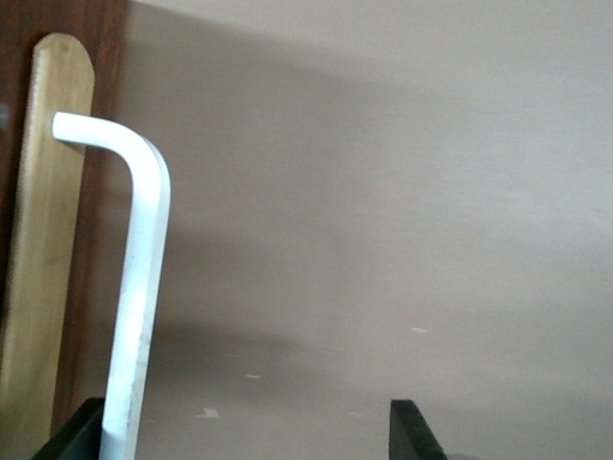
(1) What's the spatial distance between the white handle at (136, 303) and the spot at pixel (17, 336)? Reply in plain English.
Solution: I get 39 millimeters.
(2) Depth-wise, the spot at pixel (216, 245) or the white handle at (136, 303): which comes first? Reply in plain English.
Solution: That's the white handle at (136, 303).
(3) Is the spot at pixel (8, 292) nearer than 76 millimeters to the camera or not?
Solution: No.
(4) What's the camera depth reading for the spot at pixel (372, 29)? Reply in plain English.
Solution: It's roughly 263 millimeters from the lens.
(5) How far into the scene is the spot at pixel (493, 382), counting from the camera? Reply in plain English.
Solution: I'd estimate 265 millimeters.
(6) camera to the spot at pixel (368, 330) distance pls
Reply in plain English.
Solution: Around 266 millimeters.
